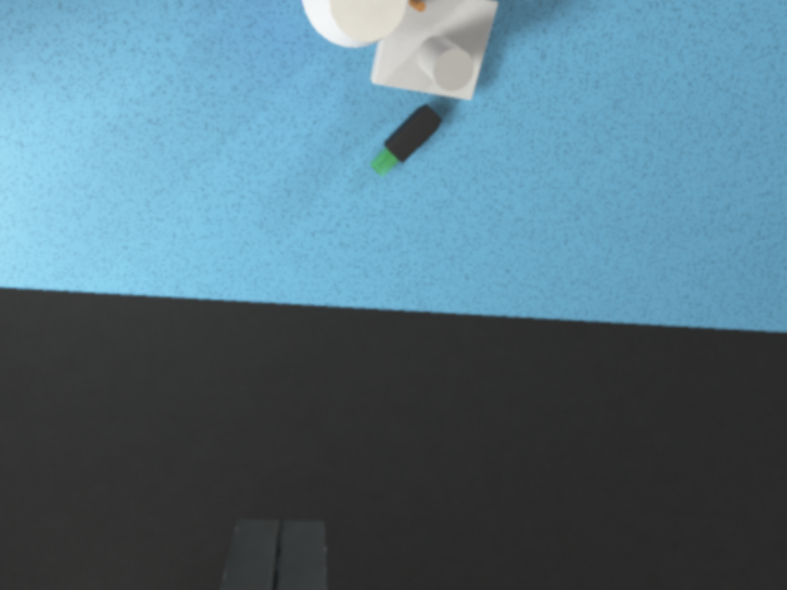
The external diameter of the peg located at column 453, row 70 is 0.9 inches.
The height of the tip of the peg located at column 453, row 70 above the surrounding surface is 1.8 inches.
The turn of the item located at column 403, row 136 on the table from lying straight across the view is 44 degrees.
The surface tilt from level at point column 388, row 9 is 0 degrees.
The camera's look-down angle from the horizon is 59 degrees.
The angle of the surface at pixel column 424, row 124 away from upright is 88 degrees.
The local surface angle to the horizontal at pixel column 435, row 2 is 0 degrees.
